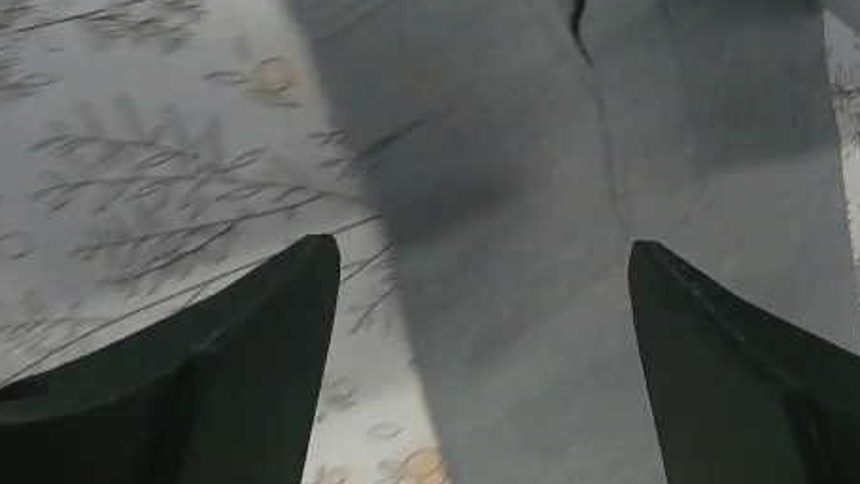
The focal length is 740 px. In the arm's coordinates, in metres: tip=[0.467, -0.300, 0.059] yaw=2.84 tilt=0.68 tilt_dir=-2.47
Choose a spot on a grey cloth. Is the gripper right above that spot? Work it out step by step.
Grey cloth: pixel (543, 116)
Spot straight below the gripper: (425, 199)
Error right in the picture ≈ 0.030 m
Error up in the picture ≈ 0.018 m
Picture right, in the arm's axes = (cos(yaw), sin(yaw)) = (cos(2.84), sin(2.84)) = (-0.955, 0.297)
Picture up, in the arm's axes = (-sin(yaw), cos(yaw)) = (-0.297, -0.955)
Move = error right * picture right + error up * picture up = 0.030 * (-0.955, 0.297) + 0.018 * (-0.297, -0.955) = (-0.034, -0.008) m
New position = tip + move = (0.467, -0.300) + (-0.034, -0.008) = (0.433, -0.308) m
Length of the move = sqrt((-0.034)^2 + (-0.008)^2) = 0.035 m
Lined up (within 0.02 m)? 0.035 >= 0.02, so no
